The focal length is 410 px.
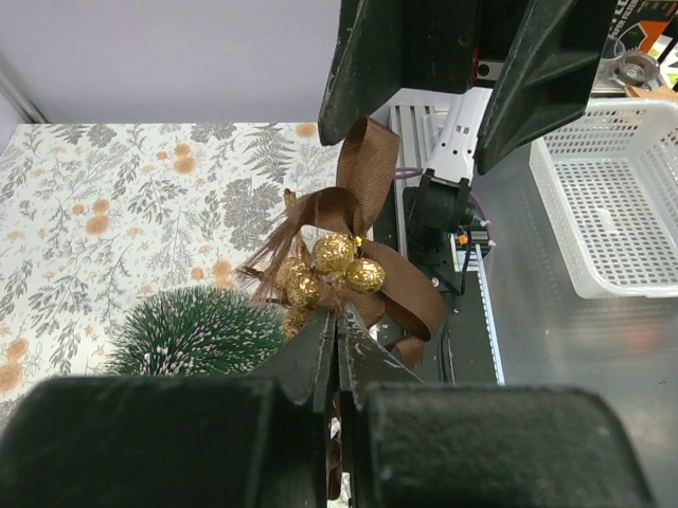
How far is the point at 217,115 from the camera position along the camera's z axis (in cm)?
84.5

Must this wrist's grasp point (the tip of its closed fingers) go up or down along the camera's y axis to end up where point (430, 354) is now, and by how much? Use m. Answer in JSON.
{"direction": "down", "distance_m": 0.117}

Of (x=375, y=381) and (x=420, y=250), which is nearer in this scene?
(x=375, y=381)

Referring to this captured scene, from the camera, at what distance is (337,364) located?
0.097 m

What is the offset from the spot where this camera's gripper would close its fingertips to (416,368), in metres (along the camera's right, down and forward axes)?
(0.108, 0.135, 0.424)

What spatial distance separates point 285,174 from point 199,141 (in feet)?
0.626

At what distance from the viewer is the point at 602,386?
56.0 centimetres

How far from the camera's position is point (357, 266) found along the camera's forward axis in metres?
0.138

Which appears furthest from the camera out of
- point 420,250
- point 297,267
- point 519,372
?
point 420,250

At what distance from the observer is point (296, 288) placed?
5.25 inches

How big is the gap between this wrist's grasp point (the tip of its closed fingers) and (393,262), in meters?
0.032

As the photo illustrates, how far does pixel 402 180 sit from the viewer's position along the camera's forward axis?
742 millimetres

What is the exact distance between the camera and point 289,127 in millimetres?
810

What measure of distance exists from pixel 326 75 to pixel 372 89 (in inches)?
24.66

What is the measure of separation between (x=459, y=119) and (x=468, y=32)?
349mm

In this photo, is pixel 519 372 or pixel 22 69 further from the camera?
pixel 22 69

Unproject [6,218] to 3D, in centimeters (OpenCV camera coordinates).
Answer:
(-57.7, -6.8, 70.6)

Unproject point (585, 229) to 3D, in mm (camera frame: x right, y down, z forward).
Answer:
(407, -48, 680)

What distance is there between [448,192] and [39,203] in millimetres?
697

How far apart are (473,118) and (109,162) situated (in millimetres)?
650

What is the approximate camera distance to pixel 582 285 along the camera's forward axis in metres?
0.584

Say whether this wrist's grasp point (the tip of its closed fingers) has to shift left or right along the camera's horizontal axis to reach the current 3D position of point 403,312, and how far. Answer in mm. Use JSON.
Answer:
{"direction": "right", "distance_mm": 27}

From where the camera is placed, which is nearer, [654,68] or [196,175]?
[196,175]

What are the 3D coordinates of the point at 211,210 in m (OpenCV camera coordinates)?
(-0.223, -0.083, 0.713)

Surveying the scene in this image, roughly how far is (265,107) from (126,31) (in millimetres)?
265

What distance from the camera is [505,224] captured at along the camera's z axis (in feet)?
2.267

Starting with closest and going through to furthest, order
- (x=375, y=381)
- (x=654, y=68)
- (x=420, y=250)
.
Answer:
1. (x=375, y=381)
2. (x=420, y=250)
3. (x=654, y=68)
